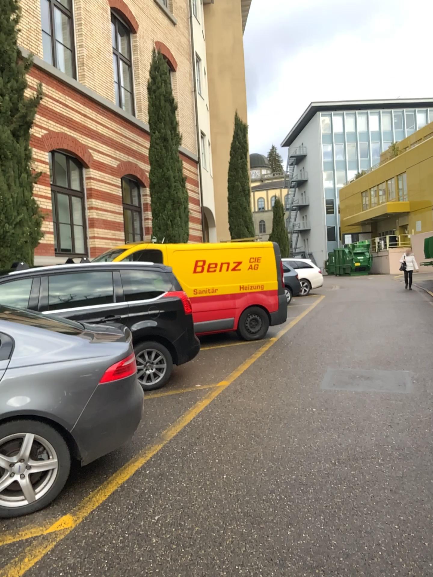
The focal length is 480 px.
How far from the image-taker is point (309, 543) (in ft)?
8.54

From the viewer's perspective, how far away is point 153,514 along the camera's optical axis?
9.69 feet

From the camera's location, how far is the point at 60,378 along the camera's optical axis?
320 centimetres

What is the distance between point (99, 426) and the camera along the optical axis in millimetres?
3369

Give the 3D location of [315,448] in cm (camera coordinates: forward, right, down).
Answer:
(378, 78, 130)

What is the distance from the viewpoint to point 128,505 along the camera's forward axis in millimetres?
3066

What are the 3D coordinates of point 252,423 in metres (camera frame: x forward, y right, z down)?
(4.31, 0.33, 1.26)

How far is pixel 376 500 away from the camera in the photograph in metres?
3.02

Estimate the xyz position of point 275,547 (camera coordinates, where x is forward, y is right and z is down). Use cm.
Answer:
(258, 32, 142)

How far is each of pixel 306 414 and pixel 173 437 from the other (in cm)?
123

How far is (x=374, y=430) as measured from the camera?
4.05m

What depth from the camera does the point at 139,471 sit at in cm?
352

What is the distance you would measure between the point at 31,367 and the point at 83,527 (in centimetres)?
102

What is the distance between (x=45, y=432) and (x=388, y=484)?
90.6 inches

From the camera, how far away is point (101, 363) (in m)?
3.40

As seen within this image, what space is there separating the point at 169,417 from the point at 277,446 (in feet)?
3.95
